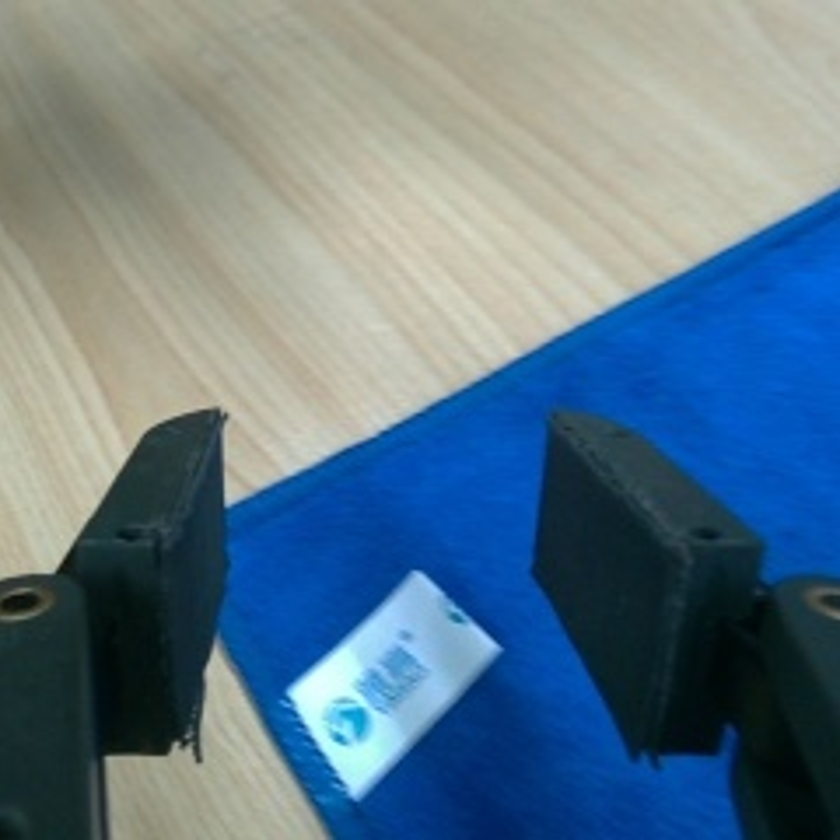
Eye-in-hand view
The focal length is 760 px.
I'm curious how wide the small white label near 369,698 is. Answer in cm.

2.1

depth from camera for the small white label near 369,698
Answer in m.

0.136

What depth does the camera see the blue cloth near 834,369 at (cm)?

17.3

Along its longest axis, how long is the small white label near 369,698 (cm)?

3.5

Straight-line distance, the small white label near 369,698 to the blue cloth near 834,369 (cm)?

13.0

